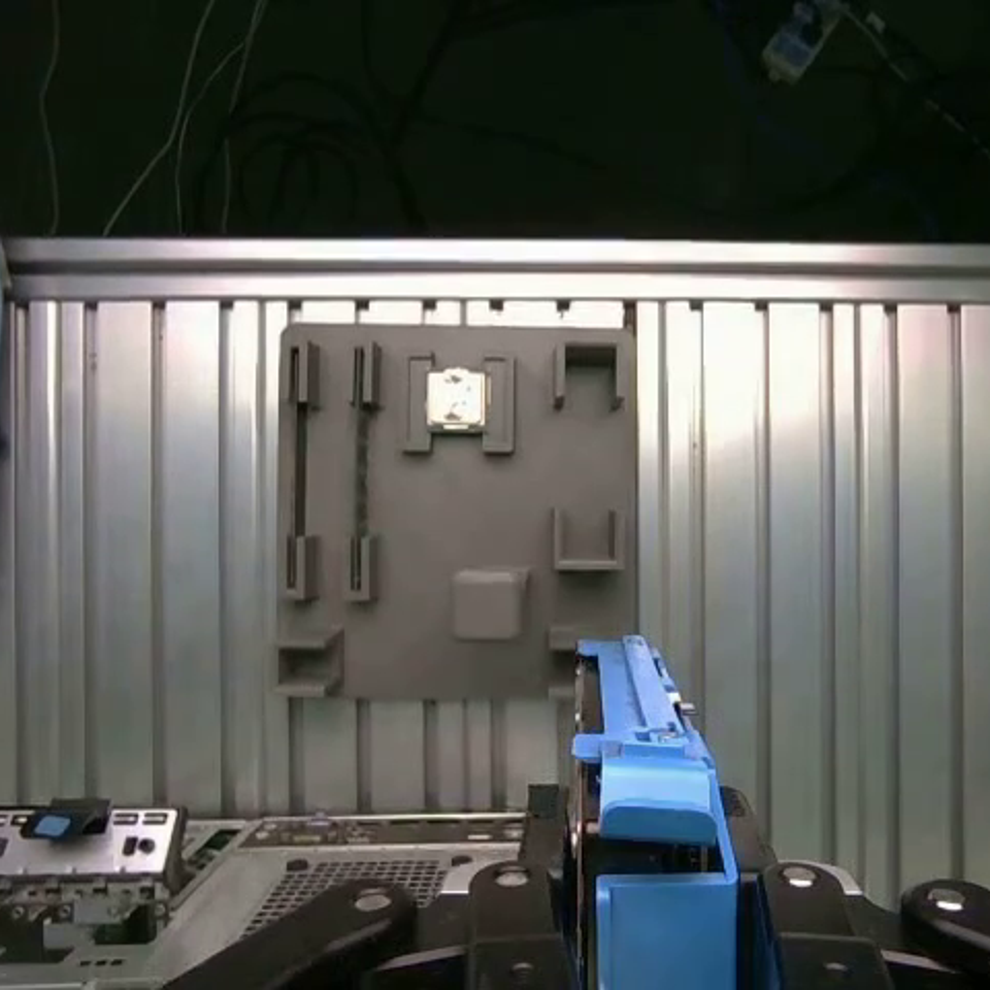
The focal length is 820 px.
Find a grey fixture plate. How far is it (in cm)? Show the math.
Pixel: (456, 508)
Opposite edges: (456, 326), (456, 700)
Apparent size = 700 - 326 = 374 px
Real size: about 21.7 cm
Depth = focal length * real size / apparent size = 820 * 21.7 / 374 = 47.6 cm
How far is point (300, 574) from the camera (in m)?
0.450
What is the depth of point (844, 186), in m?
1.335
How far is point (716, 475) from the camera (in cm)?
48.8
